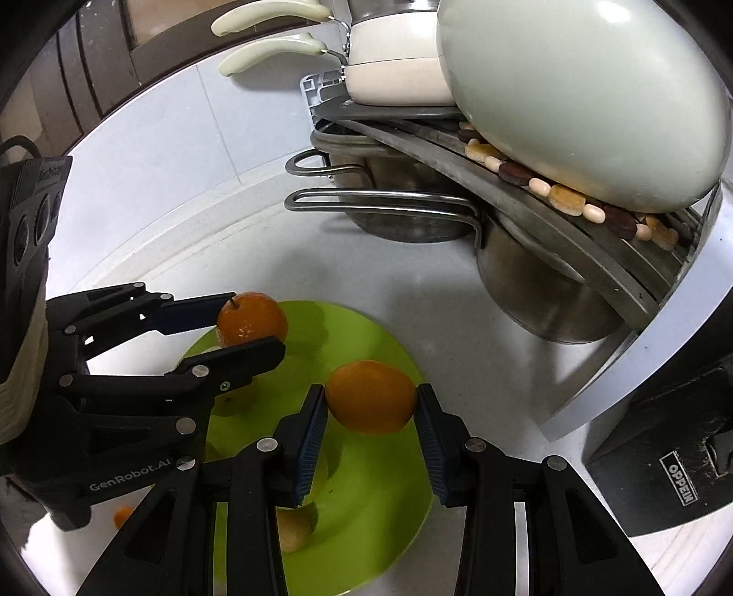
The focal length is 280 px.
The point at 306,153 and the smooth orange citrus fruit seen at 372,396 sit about 25 centimetres from each other.
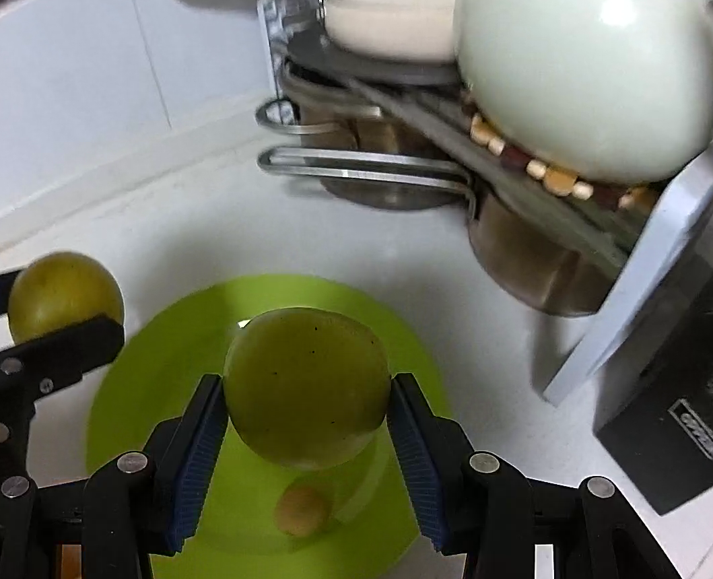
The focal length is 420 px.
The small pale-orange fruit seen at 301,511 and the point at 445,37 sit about 29 centimetres from each other.
